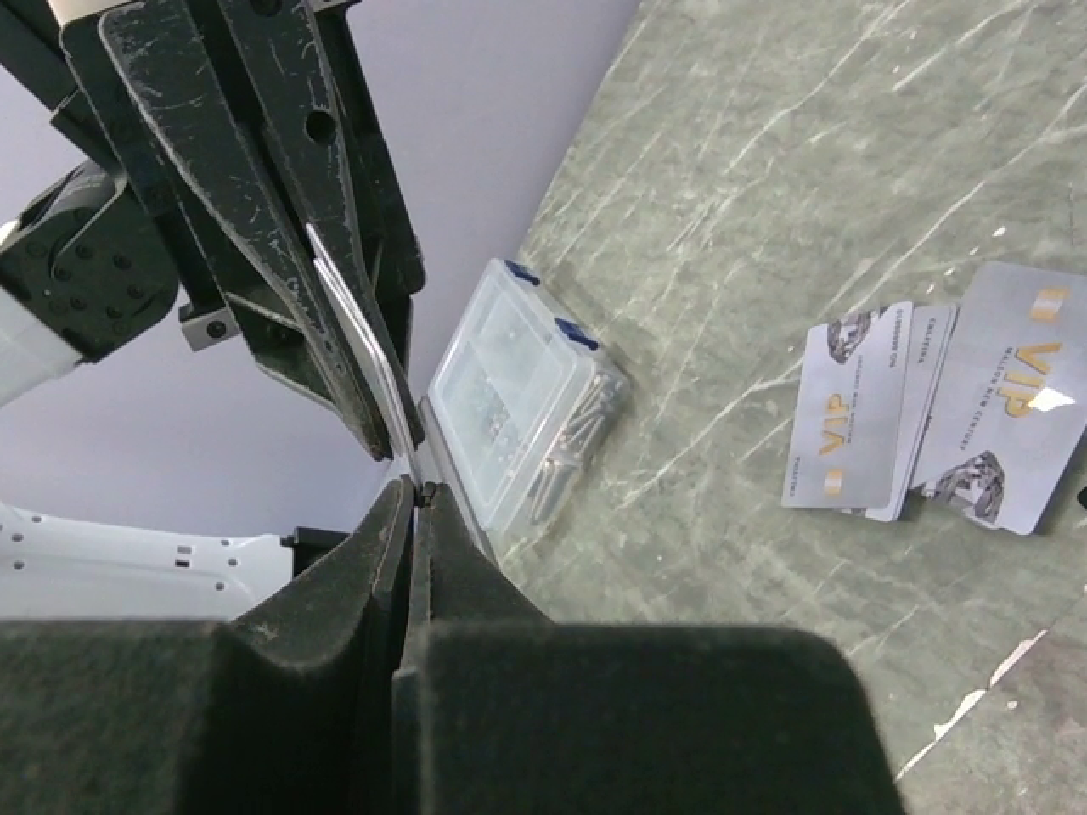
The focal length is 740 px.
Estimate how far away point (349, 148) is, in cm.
20.5
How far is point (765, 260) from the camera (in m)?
0.382
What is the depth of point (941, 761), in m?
0.242
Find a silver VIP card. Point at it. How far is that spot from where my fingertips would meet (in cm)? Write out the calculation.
Where the fingertips would meet: pixel (419, 497), depth: about 14.9 cm
Silver VIP card: pixel (1041, 338), depth: about 24.4 cm
Ahead = object depth - fingertip depth = 24.4 - 14.9 = 9.5 cm
Right of the fingertips: about 20.5 cm
Down from the fingertips: about -4.1 cm
Total distance = sqrt(ahead^2 + right^2 + down^2) = sqrt(9.5^2 + 20.5^2 + (-4.1)^2) = 23.0 cm
